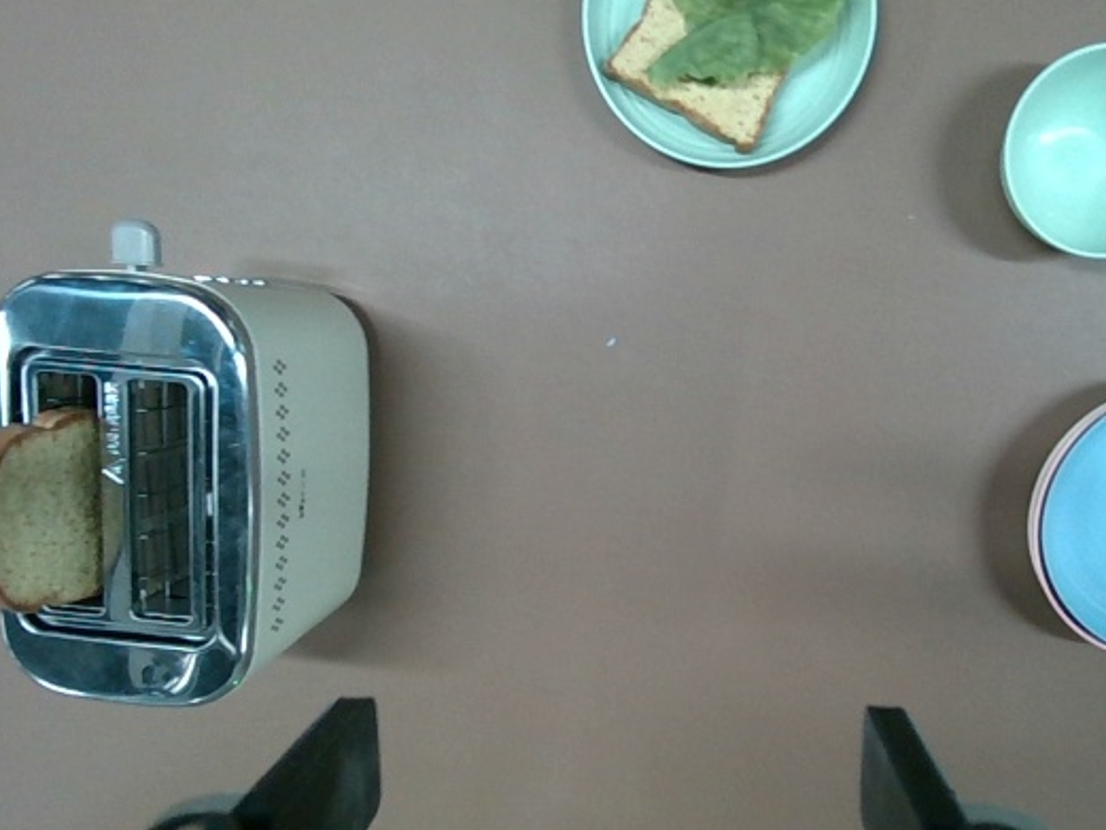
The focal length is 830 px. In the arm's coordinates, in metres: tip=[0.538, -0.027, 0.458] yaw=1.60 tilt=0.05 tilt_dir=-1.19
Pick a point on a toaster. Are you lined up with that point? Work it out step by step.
Toaster: at (226, 387)
Going straight down, the gripper lands at: (686, 459)
Gap right in the image ≈ -0.244 m
Gap up in the image ≈ 0.066 m
Image right, in the arm's axes = (cos(yaw), sin(yaw)) = (cos(1.60), sin(1.60)) = (-0.029, 1.000)
Image up, in the arm's axes = (-sin(yaw), cos(yaw)) = (-1.000, -0.029)
Move = gap right * image right + gap up * image up = -0.244 * (-0.029, 1.000) + 0.066 * (-1.000, -0.029) = (-0.059, -0.246) m
Goal = tip + move = (0.538, -0.027) + (-0.059, -0.246) = (0.479, -0.273) m
Distance to move = sqrt((-0.059)^2 + (-0.246)^2) = 0.253 m
Lined up (within 0.02 m)? 0.253 >= 0.02, so no
